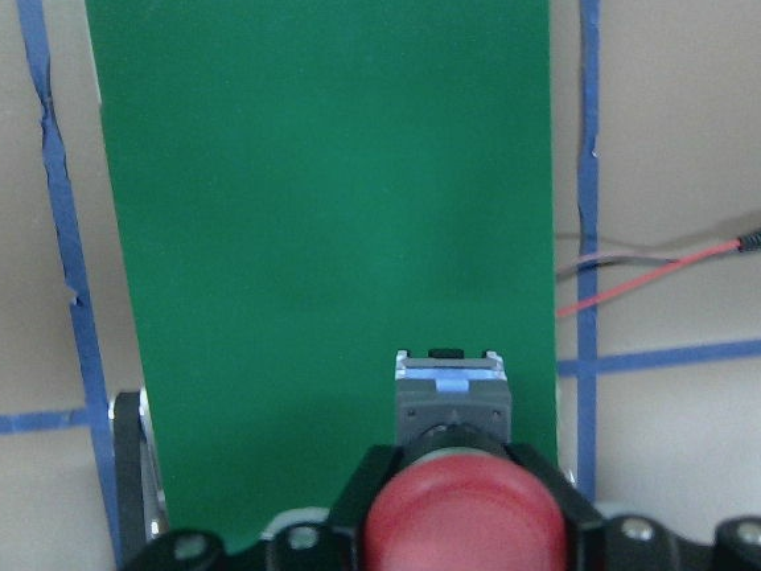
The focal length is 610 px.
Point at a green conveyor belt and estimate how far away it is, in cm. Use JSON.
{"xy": [326, 120], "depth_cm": 20.3}
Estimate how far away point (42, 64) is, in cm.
25.7
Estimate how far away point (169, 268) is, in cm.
20.7
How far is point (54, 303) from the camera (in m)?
0.277
